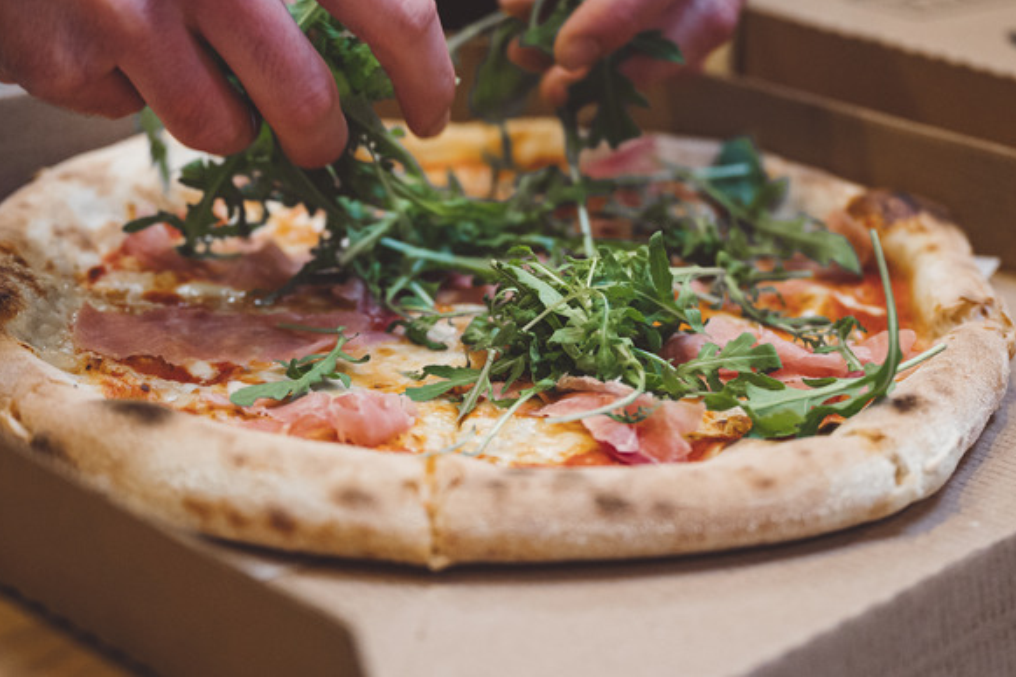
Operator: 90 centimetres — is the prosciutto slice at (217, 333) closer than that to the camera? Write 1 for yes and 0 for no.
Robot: 1
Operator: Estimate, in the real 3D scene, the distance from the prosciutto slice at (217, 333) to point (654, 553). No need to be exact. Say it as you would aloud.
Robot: Eighteen centimetres
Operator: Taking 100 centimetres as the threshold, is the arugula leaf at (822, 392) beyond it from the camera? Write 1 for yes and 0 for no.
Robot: 0
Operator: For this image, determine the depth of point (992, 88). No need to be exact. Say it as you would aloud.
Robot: Seventy-seven centimetres
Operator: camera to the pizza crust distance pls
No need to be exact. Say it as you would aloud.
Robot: Fifty centimetres
